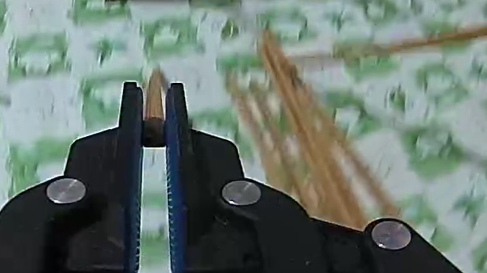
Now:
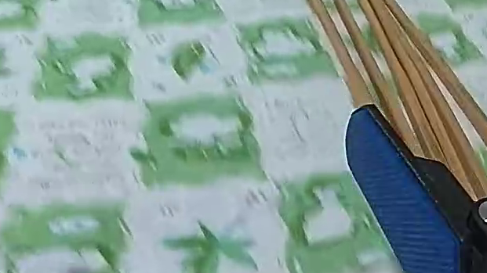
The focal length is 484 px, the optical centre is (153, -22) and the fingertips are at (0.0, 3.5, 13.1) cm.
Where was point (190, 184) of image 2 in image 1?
[146, 266]
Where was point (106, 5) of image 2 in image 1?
[54, 108]
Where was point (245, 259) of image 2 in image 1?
out of view
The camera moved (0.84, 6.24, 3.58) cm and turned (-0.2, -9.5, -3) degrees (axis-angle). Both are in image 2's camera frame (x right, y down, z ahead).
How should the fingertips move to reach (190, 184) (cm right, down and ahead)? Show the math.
Same point in image 1: (146, 266)
Lens distortion: too large to triangulate
Depth ≈ 16.3 cm
Right of the camera ≈ 1.3 cm
Down from the camera ≈ 7.5 cm
From the fingertips = (right, down, depth) - fingertips = (1.3, 7.5, 16.3) - (0.0, 3.5, 13.1) = (1.3, 4.0, 3.2) cm
Between the fingers? no
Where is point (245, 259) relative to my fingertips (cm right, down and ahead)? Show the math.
Same point in image 1: out of view, so can't triangulate
Depth ≈ 13.6 cm
Right of the camera ≈ 3.0 cm
Down from the camera ≈ 9.2 cm
From the fingertips = (right, down, depth) - fingertips = (3.0, 9.2, 13.6) - (0.0, 3.5, 13.1) = (3.0, 5.7, 0.5) cm
Between the fingers? no
